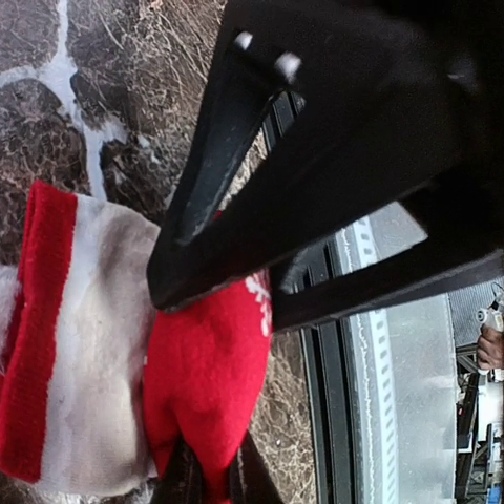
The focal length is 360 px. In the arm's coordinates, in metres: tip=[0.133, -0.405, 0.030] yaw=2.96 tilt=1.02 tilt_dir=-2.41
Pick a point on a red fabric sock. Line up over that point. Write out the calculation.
Red fabric sock: pixel (209, 347)
Going straight down, the gripper lands at: (173, 433)
Gap right in the picture ≈ -0.013 m (as if seen from straight overhead; perspective puts the point's pixel right of the landing spot)
Gap up in the picture ≈ 0.026 m
Picture right, in the arm's axes = (cos(yaw), sin(yaw)) = (cos(2.96), sin(2.96)) = (-0.984, 0.181)
Picture up, in the arm's axes = (-sin(yaw), cos(yaw)) = (-0.181, -0.984)
Move = gap right × picture right + gap up × picture up = -0.013 × (-0.984, 0.181) + 0.026 × (-0.181, -0.984) = (0.008, -0.028) m
Target = tip + move = (0.133, -0.405) + (0.008, -0.028) = (0.141, -0.433) m
Distance to move = √(0.008² + (-0.028)²) = 0.029 m
Lined up to begin with (within 0.02 m)? 0.029 ≥ 0.02, so no
